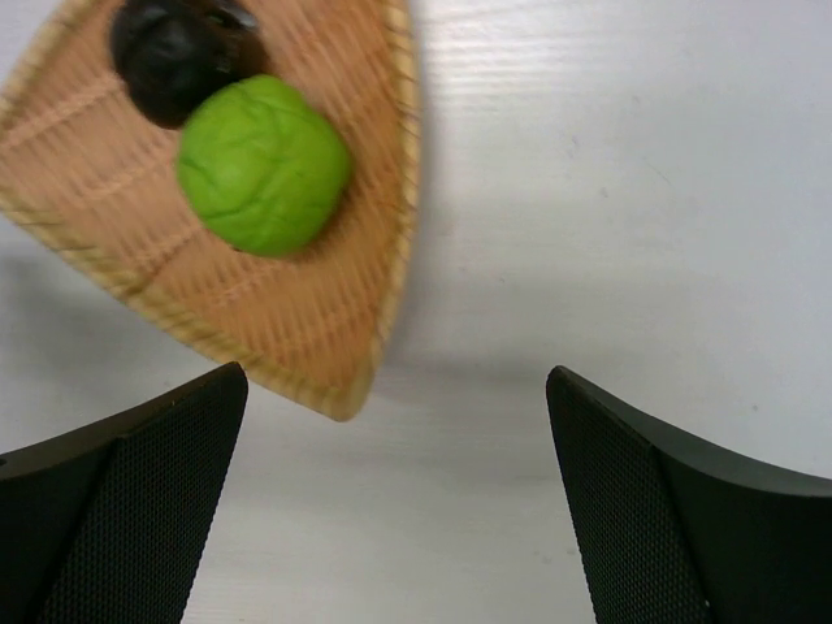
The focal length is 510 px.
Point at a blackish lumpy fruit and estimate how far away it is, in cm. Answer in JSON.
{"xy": [177, 51], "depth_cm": 19.3}
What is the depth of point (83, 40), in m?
0.23
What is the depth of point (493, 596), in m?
0.32
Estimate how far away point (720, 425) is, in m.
0.27
